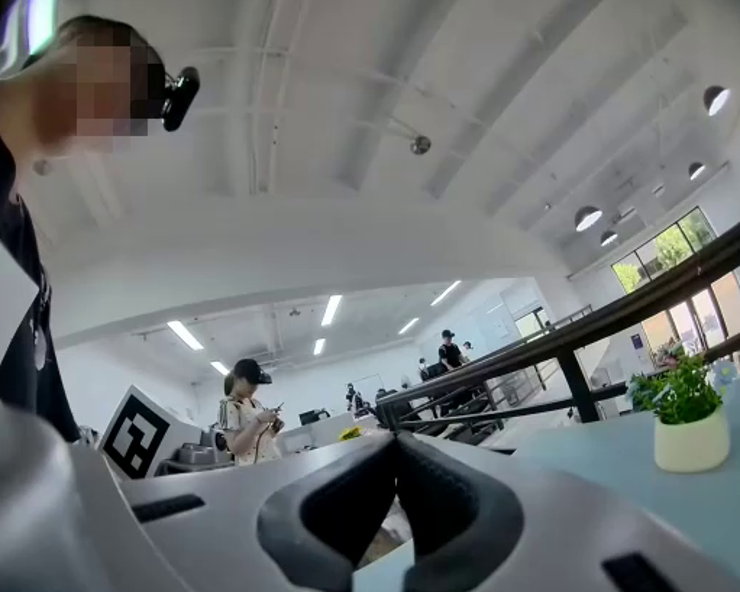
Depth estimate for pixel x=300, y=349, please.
Looks like 219.2 in.
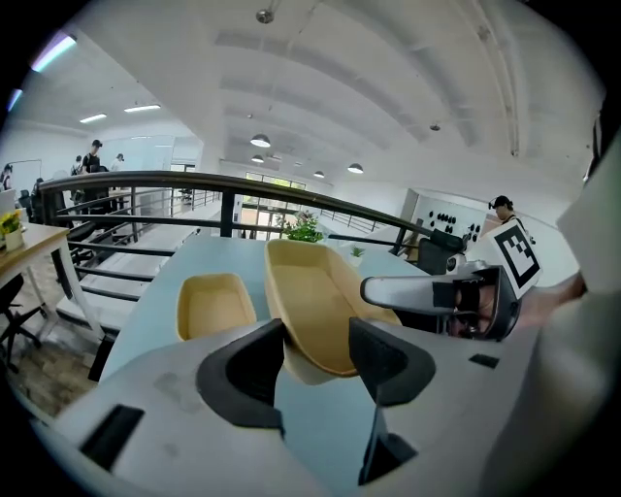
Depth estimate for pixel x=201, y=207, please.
Looks like 156.8 in.
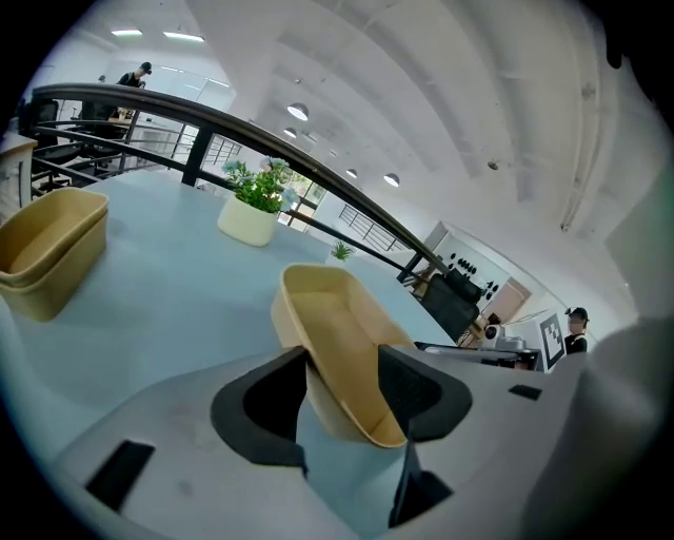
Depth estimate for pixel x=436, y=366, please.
Looks like 2.6 in.
